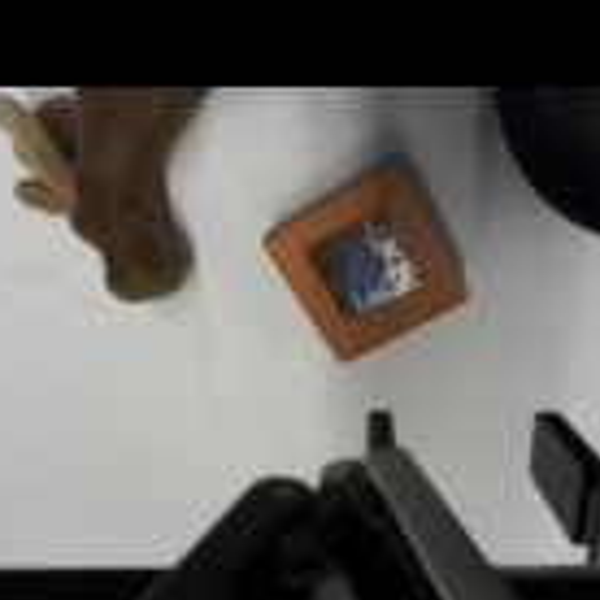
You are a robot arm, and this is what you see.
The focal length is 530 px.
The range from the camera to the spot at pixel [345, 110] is 0.32 m.
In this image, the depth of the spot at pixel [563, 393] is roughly 0.35 m.
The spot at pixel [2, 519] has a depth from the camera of 0.46 m.
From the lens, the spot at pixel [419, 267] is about 0.30 m away.
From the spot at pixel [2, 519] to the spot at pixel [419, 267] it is 0.42 m.
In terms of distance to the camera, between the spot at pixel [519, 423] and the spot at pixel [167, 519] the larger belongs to the spot at pixel [167, 519].
